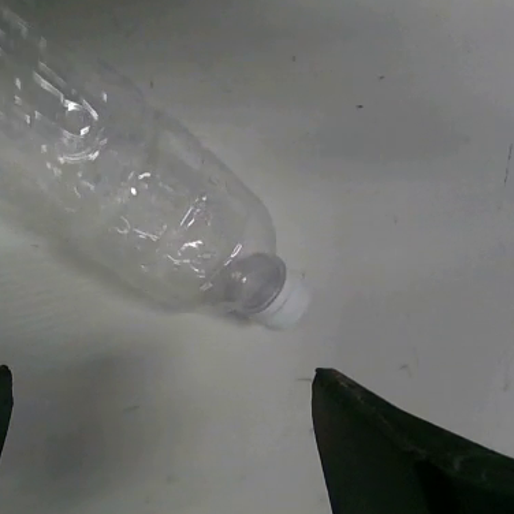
The estimated depth of the labelled bottle from the camera is 0.228m.
Measured against the claw, the labelled bottle lies left.
